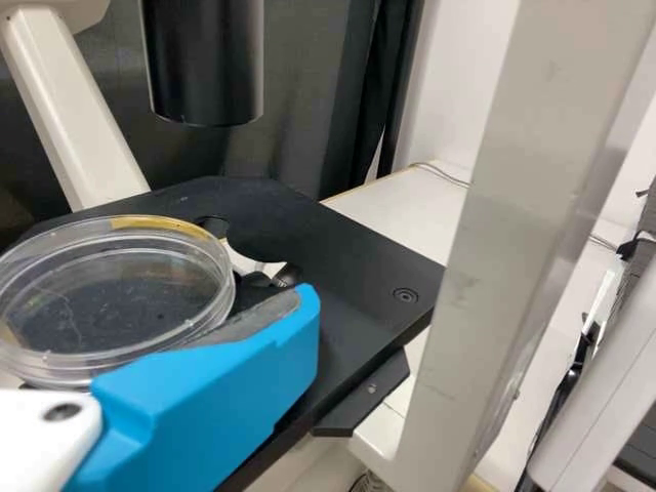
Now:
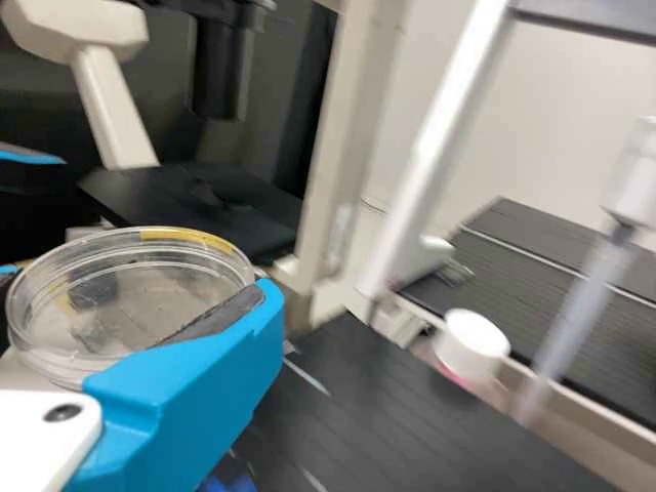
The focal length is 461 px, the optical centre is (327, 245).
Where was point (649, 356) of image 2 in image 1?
out of view
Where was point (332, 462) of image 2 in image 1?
out of view
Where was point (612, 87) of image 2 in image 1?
out of view
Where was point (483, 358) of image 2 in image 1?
out of view
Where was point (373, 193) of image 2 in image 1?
[448, 157]
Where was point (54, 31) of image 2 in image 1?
out of view
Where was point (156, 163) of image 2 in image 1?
[146, 190]
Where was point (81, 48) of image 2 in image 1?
[7, 14]
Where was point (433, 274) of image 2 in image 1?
hidden
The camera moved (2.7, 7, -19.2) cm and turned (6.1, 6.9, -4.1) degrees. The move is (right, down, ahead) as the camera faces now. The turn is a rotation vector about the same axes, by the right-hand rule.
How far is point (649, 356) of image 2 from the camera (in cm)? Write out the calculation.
In image 1: out of view, so can't triangulate
Depth ~ 40.0 cm
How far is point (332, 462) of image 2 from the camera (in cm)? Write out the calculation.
In image 1: out of view, so can't triangulate
Depth ~ 22.1 cm
